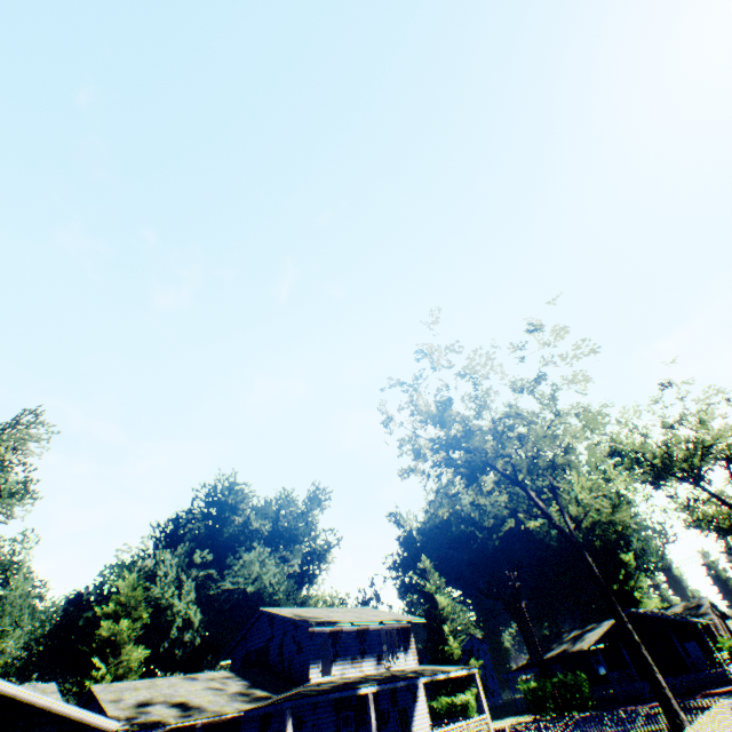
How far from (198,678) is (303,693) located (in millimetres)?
8821

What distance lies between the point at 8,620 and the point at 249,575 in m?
45.9

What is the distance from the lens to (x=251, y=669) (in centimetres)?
2461

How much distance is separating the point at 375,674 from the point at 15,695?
68.8 feet

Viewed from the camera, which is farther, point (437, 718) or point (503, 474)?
point (437, 718)

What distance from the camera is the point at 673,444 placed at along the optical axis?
132 ft

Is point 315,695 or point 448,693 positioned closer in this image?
point 315,695

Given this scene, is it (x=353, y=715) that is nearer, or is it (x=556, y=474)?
(x=353, y=715)

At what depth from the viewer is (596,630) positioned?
1810 inches

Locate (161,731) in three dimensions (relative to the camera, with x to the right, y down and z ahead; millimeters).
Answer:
(-9370, 16771, 16797)

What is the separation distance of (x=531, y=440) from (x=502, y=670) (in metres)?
83.5

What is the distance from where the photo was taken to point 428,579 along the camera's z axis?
54312 millimetres

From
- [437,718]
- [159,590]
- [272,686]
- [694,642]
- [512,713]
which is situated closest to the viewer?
[272,686]

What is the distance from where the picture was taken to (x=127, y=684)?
20.2 metres

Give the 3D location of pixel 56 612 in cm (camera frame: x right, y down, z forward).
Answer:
(-3492, 2782, 4131)

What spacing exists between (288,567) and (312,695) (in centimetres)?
2434

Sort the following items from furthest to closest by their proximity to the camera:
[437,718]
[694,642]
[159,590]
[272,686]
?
[437,718] > [694,642] > [159,590] > [272,686]

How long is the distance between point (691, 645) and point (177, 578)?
53760 millimetres

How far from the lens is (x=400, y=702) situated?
25422 millimetres

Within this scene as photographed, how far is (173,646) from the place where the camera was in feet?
112

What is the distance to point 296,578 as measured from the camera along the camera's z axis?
133ft

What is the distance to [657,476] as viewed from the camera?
41062 millimetres

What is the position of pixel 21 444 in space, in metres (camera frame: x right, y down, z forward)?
(-36.42, 8.27, 38.66)
